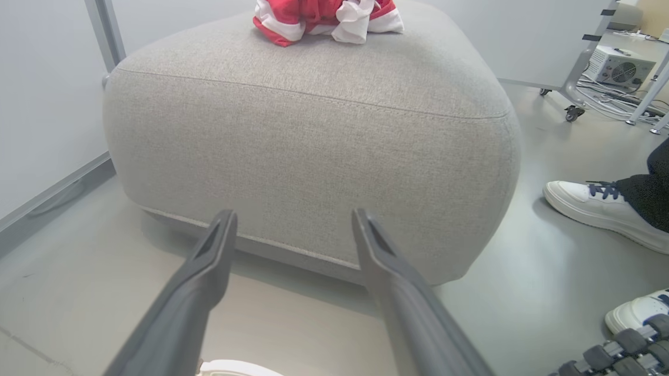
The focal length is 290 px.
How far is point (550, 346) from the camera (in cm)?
39.6
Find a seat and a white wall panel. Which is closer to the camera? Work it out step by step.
Seat: at (311, 131), depth ≈ 29.3 cm
White wall panel: at (0, 91), depth ≈ 44.0 cm
Comparison: 29.3 < 44.0
Answer: seat
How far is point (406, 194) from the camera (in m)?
0.287
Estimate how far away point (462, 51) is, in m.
0.367
